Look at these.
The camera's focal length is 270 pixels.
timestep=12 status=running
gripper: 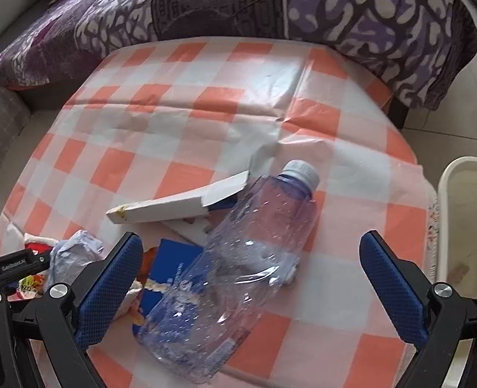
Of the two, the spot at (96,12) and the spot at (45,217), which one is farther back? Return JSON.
{"answer": "spot at (96,12)"}
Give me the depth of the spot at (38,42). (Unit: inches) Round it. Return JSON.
{"answer_in": 24}
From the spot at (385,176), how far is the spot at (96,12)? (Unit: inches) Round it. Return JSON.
{"answer_in": 27}
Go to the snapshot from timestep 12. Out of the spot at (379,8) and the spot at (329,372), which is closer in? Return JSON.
{"answer": "spot at (329,372)"}
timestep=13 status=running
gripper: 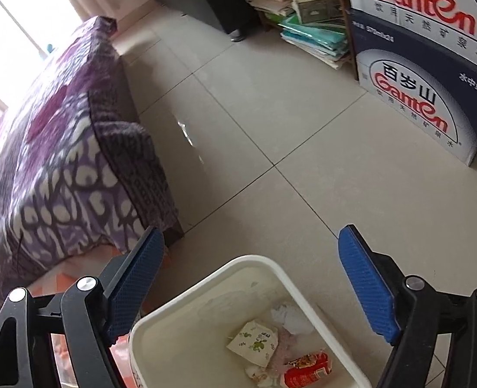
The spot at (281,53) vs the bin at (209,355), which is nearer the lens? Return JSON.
{"answer": "bin at (209,355)"}
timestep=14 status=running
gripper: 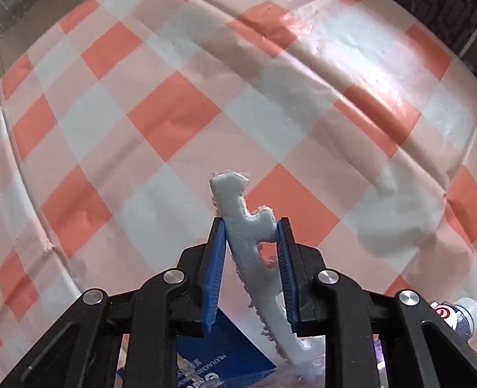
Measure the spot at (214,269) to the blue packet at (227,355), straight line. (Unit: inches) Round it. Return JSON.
{"answer_in": 3}
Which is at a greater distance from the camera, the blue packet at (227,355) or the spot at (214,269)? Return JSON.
{"answer": "blue packet at (227,355)"}
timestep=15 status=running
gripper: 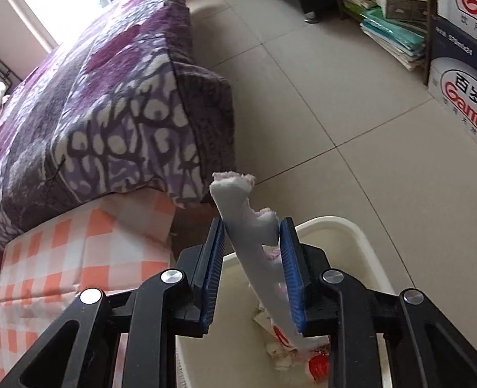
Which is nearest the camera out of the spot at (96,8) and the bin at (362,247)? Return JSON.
{"answer": "bin at (362,247)"}
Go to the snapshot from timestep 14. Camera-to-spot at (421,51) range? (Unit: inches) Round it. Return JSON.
{"answer_in": 8}
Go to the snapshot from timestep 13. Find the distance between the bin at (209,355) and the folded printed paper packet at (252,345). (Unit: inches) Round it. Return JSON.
{"answer_in": 3}
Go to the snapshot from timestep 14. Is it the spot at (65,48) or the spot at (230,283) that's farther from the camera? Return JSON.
{"answer": "spot at (65,48)"}
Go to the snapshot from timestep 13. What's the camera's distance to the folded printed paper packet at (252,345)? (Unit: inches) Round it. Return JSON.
{"answer_in": 17}
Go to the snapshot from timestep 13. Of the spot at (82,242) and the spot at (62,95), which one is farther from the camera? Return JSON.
{"answer": "spot at (62,95)"}
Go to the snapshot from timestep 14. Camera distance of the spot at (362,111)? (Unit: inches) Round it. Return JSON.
{"answer_in": 7}
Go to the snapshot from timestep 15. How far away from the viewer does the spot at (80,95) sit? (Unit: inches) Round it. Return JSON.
{"answer_in": 19}
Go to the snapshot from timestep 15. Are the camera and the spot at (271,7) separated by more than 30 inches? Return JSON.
{"answer": true}
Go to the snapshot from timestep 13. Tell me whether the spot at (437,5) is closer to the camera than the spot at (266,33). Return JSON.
{"answer": true}
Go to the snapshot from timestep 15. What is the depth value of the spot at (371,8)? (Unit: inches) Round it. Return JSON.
{"answer_in": 23}
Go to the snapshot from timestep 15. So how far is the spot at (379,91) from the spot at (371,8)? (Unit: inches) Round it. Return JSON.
{"answer_in": 11}
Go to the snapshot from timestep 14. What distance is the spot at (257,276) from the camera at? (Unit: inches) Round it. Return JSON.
{"answer_in": 5}
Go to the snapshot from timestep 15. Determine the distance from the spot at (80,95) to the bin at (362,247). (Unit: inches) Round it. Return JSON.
{"answer_in": 23}
